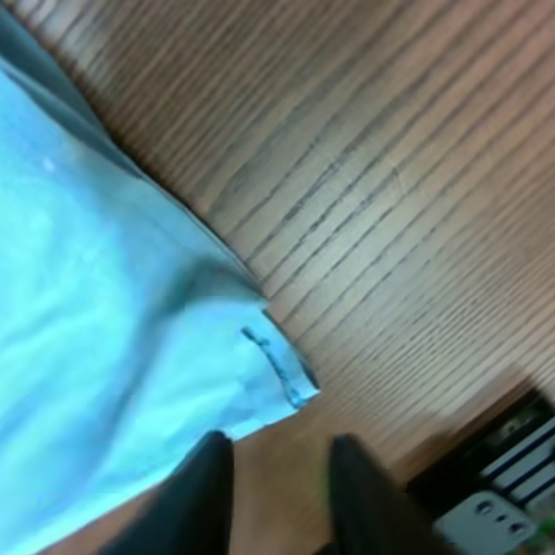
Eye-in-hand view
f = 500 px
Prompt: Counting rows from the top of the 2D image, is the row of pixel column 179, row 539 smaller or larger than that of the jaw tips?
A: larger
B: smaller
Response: A

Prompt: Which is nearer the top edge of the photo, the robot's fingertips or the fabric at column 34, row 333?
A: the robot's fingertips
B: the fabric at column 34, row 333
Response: B

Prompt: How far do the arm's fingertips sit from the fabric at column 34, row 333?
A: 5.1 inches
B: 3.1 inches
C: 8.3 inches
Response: A

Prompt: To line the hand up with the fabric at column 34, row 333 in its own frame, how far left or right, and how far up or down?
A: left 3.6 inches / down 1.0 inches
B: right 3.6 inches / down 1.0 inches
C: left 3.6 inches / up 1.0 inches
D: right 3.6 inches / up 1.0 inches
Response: A

